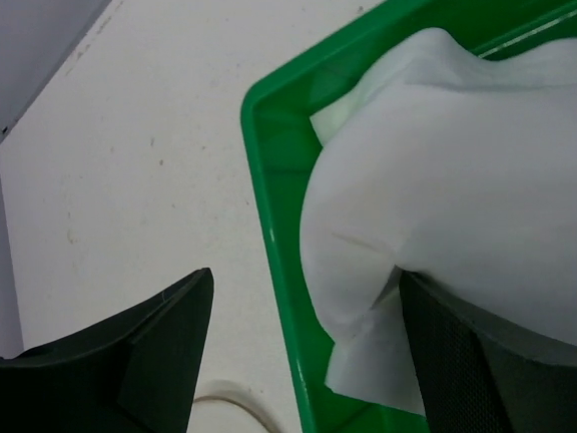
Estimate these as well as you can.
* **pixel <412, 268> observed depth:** 14 cm.
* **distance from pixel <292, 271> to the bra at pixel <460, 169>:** 11 cm.
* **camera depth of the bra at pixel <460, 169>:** 13 cm.
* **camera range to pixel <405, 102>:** 14 cm.
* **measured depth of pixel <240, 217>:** 33 cm.
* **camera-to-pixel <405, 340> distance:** 15 cm.
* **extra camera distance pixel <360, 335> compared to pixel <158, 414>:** 6 cm.
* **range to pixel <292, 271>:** 21 cm.
